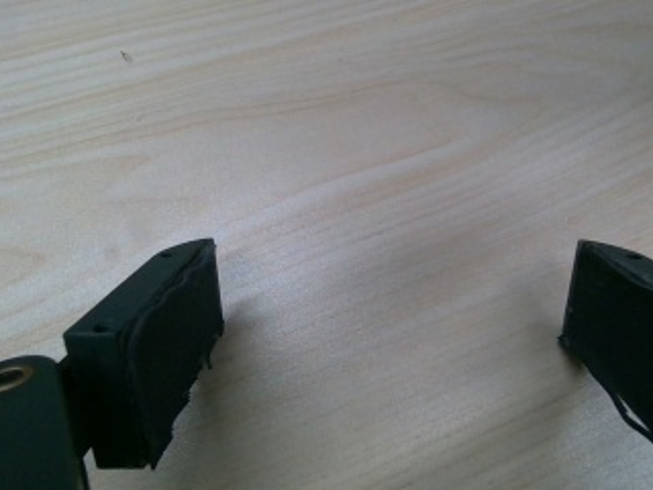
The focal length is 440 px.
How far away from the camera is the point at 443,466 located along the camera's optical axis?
0.087 m

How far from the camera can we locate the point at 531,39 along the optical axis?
146mm

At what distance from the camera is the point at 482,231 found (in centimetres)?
11.2

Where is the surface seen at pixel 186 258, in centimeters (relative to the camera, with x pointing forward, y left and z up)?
(8.1, 2.5, -0.2)

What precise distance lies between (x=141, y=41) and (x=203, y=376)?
0.118 metres

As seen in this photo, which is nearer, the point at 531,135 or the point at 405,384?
the point at 405,384

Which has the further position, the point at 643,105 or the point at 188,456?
the point at 643,105

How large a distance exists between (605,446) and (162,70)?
0.159 metres

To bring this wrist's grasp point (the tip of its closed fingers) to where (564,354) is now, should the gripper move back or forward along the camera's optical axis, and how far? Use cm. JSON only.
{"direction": "back", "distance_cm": 1.7}

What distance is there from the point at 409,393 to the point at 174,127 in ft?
0.329

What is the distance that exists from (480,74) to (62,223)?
13.0cm

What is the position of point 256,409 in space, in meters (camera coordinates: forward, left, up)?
(0.095, 0.015, -0.035)

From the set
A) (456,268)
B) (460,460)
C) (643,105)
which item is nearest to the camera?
(460,460)

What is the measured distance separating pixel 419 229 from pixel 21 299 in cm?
9.9

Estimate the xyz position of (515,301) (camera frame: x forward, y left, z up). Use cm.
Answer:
(10.2, -4.5, -1.3)

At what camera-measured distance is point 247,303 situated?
107 mm

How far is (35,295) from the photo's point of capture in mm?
111

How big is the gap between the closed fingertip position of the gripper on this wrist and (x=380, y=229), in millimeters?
12

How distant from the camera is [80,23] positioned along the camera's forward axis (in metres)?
0.161

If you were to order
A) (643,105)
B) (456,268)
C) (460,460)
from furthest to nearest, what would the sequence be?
1. (643,105)
2. (456,268)
3. (460,460)

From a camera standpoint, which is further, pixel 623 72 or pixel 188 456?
pixel 623 72

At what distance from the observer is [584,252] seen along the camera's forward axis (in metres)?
0.081

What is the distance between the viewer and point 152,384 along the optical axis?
0.065 metres

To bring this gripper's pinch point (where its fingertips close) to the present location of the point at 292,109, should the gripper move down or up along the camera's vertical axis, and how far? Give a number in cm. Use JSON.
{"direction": "up", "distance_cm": 4.9}

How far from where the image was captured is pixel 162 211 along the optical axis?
121mm

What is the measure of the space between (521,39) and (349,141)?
0.074 metres

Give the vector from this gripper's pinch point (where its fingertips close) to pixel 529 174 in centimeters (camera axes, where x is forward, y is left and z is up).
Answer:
(0.7, -3.9, 2.7)
